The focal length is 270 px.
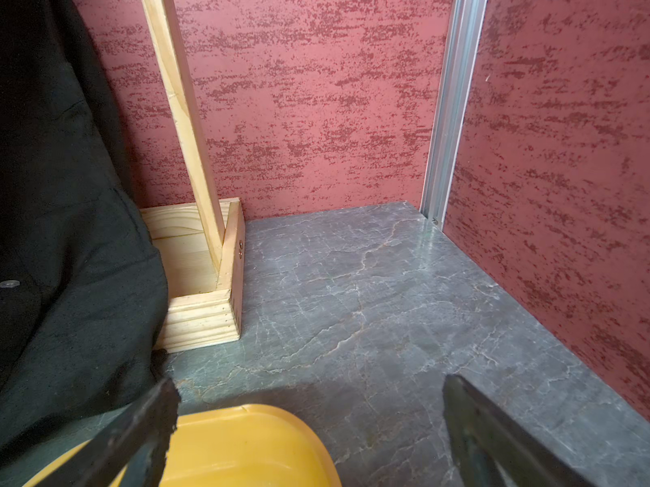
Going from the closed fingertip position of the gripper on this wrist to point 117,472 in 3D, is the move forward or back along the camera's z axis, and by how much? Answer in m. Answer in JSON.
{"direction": "back", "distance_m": 0.031}

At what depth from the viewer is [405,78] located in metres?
0.432

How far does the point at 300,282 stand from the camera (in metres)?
0.349

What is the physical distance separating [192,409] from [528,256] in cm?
40.3

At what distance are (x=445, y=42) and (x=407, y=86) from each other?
0.242ft

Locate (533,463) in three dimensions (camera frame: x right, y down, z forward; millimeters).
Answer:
(45, 45, 64)

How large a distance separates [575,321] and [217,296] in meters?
0.373

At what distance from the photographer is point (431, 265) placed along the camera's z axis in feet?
1.222

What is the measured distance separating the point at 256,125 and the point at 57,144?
24.3cm

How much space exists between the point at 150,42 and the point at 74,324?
34.4 centimetres

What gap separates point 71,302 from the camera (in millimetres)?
222

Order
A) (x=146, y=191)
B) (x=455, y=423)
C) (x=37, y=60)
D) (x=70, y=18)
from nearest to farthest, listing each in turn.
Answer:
1. (x=455, y=423)
2. (x=37, y=60)
3. (x=70, y=18)
4. (x=146, y=191)

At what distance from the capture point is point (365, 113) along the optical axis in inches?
17.48

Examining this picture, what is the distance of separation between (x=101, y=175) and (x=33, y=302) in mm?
136

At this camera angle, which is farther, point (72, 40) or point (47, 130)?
point (72, 40)

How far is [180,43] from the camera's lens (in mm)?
242

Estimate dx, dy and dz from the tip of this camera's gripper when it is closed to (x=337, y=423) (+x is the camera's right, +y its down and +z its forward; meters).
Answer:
(0.015, 0.080, 0.117)

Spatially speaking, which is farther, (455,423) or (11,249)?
(11,249)

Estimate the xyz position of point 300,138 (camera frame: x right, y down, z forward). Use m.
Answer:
(-0.041, -0.159, 0.441)

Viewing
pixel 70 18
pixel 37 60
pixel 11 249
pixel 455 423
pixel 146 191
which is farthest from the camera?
pixel 146 191

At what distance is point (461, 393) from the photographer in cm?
8.9

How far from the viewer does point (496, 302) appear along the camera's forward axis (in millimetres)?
317

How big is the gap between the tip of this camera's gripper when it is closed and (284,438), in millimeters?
80

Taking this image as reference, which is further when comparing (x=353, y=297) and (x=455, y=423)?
(x=353, y=297)

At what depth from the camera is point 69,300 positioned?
0.735 feet

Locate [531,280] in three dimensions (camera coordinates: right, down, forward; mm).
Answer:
(255, 42, 359)

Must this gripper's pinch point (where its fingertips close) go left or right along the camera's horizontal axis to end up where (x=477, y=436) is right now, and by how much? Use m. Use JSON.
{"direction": "right", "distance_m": 0.048}
